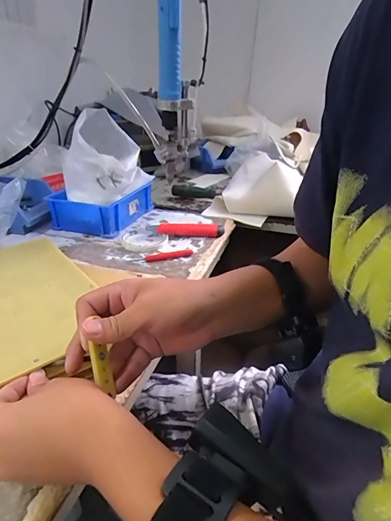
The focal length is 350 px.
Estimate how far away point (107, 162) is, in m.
0.608
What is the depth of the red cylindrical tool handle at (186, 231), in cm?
66.2
